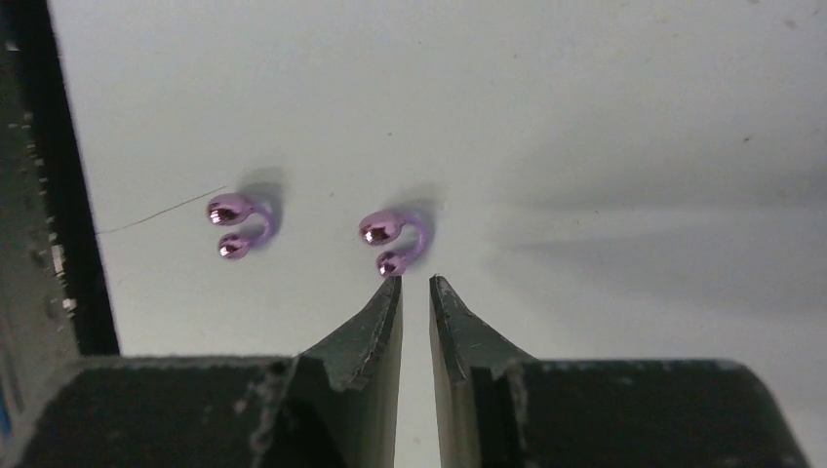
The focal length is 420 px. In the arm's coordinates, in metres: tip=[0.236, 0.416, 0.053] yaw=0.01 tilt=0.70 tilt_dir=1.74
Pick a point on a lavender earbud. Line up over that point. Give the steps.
Lavender earbud: at (380, 226)
Spot straight below the gripper: (425, 260)
Gap right in the picture ≈ -0.018 m
Gap up in the picture ≈ 0.015 m
Picture right, in the arm's axes = (cos(yaw), sin(yaw)) = (cos(0.01), sin(0.01)) = (1.000, 0.010)
Picture up, in the arm's axes = (-sin(yaw), cos(yaw)) = (-0.010, 1.000)
Move = gap right × picture right + gap up × picture up = -0.018 × (1.000, 0.010) + 0.015 × (-0.010, 1.000) = (-0.018, 0.015) m
New position = tip + move = (0.236, 0.416) + (-0.018, 0.015) = (0.218, 0.431) m
Distance to move = √((-0.018)² + 0.015²) = 0.023 m
Lined up already (within 0.02 m)? 0.023 ≥ 0.02, so no
